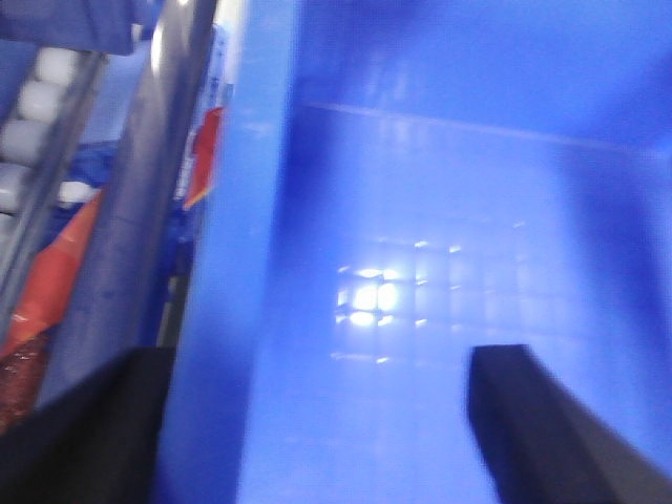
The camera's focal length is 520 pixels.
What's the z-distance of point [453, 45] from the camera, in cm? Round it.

29 cm

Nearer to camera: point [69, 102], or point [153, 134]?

point [153, 134]

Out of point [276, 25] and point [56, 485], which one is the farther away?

point [276, 25]

